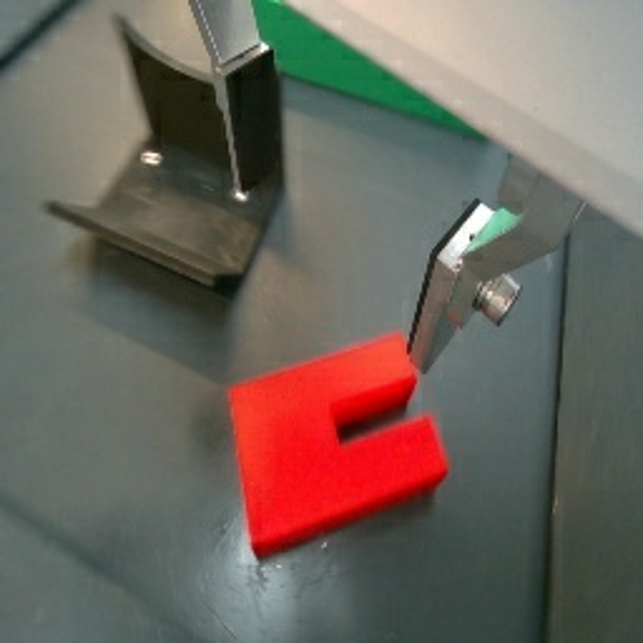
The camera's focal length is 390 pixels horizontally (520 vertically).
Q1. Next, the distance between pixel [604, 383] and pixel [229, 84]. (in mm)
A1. roughly 224 mm

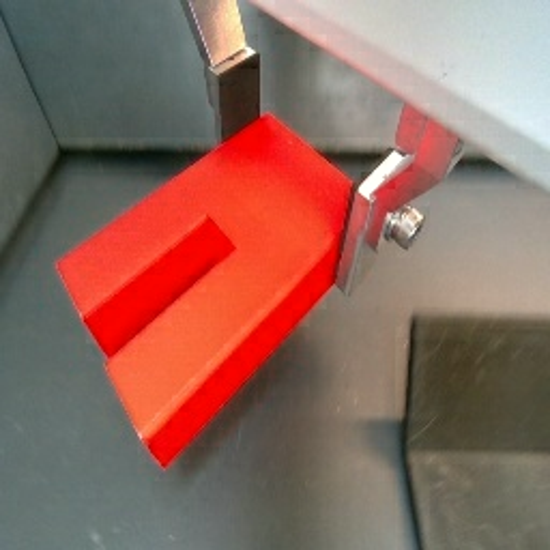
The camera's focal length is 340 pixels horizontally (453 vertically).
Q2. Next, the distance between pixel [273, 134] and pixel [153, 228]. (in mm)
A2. roughly 67 mm

